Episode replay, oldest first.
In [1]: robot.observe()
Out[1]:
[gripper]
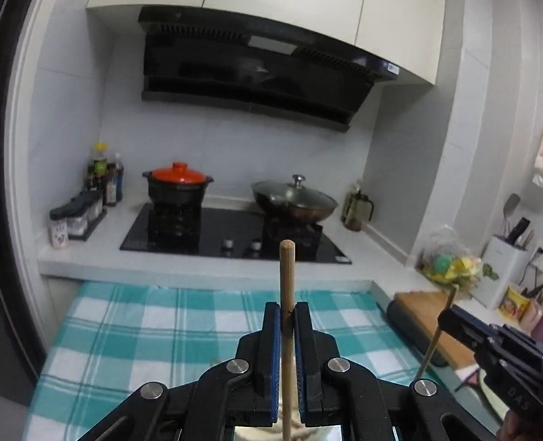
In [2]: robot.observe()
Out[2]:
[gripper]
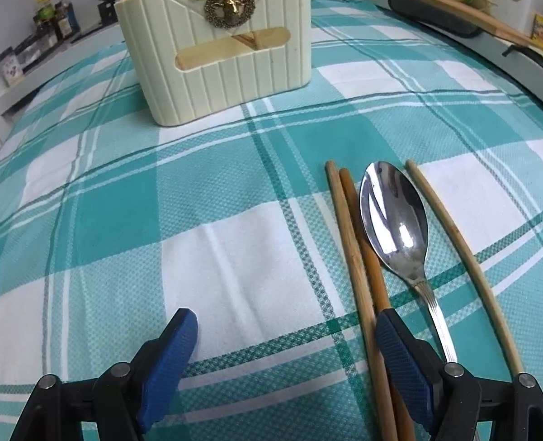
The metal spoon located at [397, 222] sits 12.9 centimetres from the camera.
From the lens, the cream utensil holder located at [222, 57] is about 19.4 centimetres away.
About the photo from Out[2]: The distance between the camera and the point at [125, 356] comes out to 11.6 centimetres.
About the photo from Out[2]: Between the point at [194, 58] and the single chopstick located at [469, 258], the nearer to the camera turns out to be the single chopstick located at [469, 258].
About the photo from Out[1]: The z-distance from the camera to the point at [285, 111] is 116.0 centimetres.
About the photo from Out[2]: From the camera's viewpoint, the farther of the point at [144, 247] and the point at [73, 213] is the point at [73, 213].
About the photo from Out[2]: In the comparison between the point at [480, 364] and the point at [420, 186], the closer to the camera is the point at [480, 364].
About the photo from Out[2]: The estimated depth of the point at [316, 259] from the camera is 13.9 centimetres.
